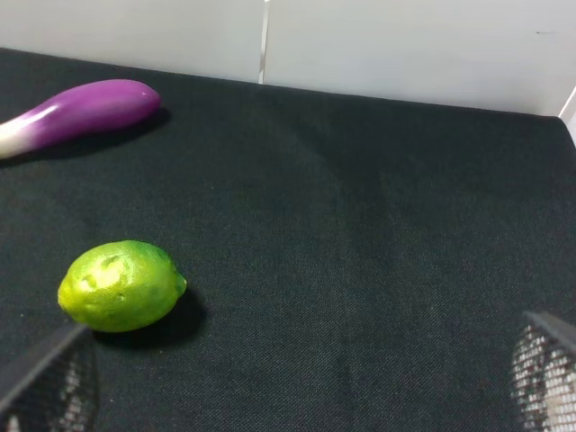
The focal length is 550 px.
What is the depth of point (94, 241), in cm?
46.8
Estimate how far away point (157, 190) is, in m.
0.518
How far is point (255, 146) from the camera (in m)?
0.580
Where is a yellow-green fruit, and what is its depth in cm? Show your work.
Location: (121, 285)
Endpoints: (93, 249), (144, 325)
Span in the image = √((144 − 93)² + (325 − 249)²) = 92 px
Real span ≈ 6.6 cm
Depth = focal length × real span ÷ span in the image = 550 × 6.6 ÷ 92 = 39.5 cm
